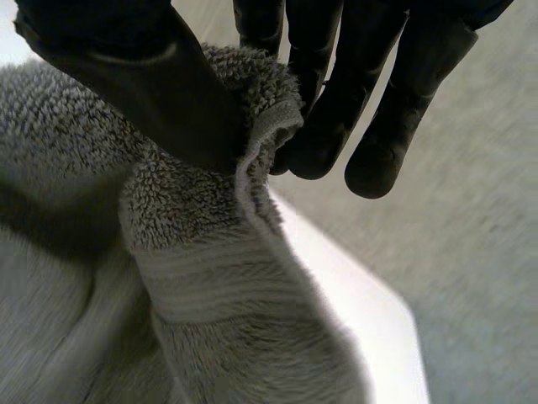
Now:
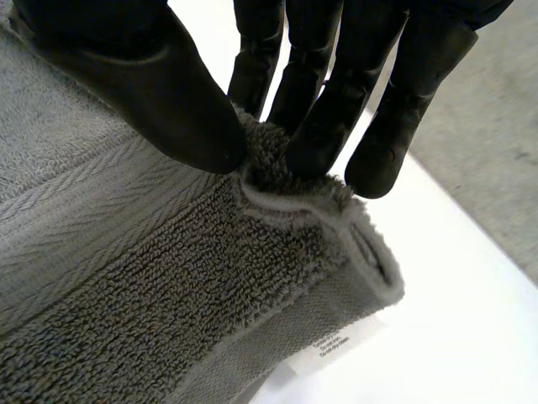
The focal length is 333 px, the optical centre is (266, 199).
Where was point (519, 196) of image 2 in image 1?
[357, 217]
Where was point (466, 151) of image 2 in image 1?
[317, 190]
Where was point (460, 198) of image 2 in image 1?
[320, 225]
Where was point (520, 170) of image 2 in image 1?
[353, 198]
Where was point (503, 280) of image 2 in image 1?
[354, 280]
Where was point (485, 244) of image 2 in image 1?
[341, 257]
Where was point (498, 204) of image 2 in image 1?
[346, 225]
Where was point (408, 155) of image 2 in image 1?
[277, 197]
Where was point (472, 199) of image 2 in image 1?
[328, 224]
